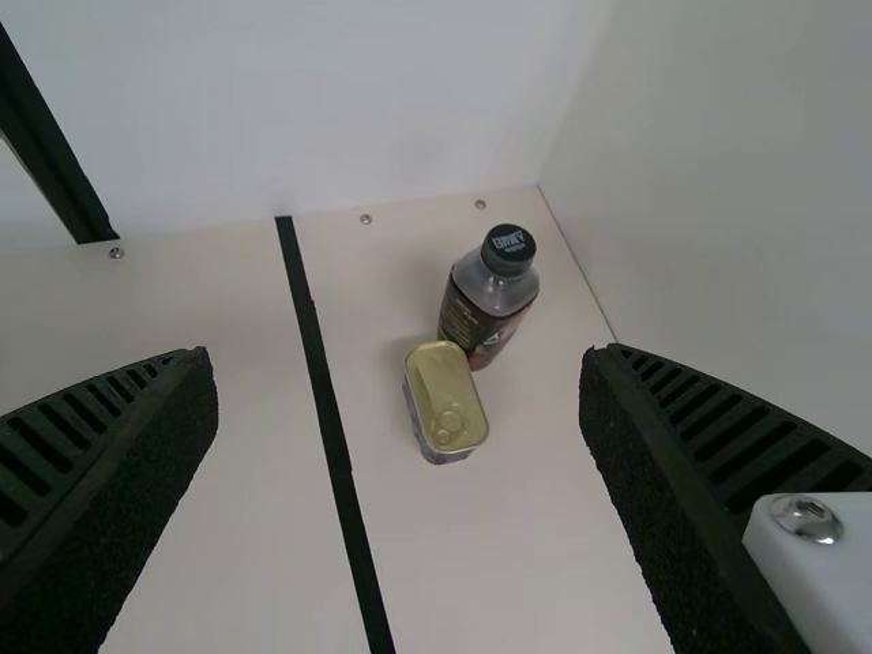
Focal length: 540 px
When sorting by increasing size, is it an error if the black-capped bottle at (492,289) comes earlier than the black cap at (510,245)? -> Yes.
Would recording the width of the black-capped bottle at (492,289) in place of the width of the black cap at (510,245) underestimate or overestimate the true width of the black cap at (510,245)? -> Overestimate.
